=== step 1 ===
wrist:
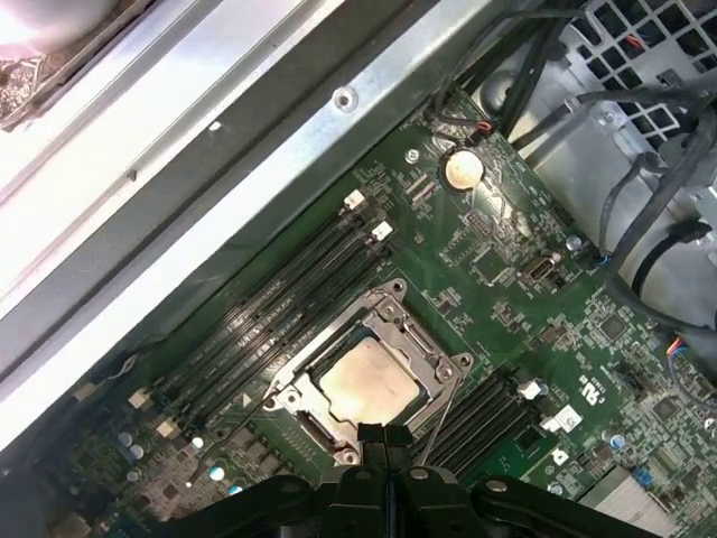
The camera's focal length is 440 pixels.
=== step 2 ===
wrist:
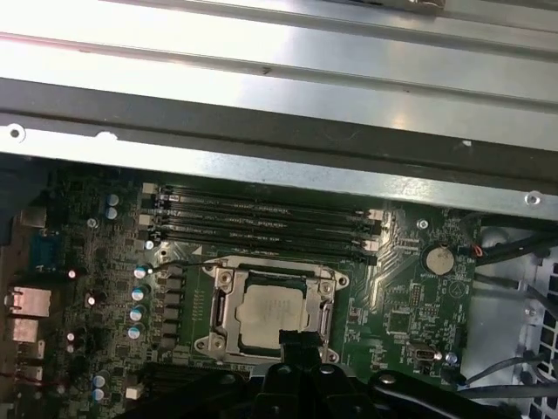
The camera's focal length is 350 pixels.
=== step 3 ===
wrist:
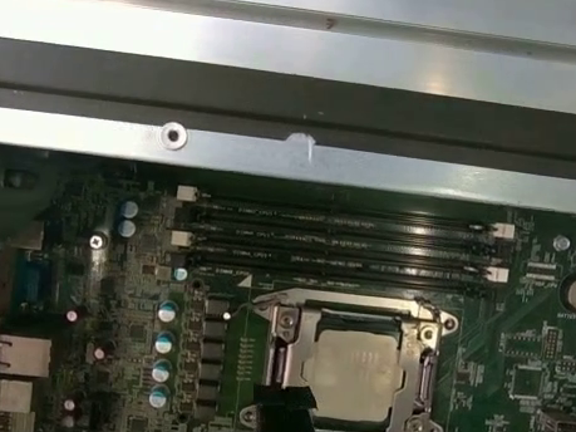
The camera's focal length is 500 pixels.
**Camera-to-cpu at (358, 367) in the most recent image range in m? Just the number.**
0.24

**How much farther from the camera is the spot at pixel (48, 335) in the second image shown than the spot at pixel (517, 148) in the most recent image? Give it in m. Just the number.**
0.13

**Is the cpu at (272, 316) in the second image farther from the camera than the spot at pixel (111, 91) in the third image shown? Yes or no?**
Yes

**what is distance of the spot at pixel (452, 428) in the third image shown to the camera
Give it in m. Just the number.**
0.26

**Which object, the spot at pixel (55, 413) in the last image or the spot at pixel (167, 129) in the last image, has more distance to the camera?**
spot at pixel (55, 413) in the last image

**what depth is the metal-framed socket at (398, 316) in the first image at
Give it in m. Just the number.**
0.24

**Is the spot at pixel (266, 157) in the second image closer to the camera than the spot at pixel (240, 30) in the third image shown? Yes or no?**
Yes

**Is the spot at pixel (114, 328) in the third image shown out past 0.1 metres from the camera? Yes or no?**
Yes

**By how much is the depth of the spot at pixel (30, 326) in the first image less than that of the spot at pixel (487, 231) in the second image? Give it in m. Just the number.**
0.18

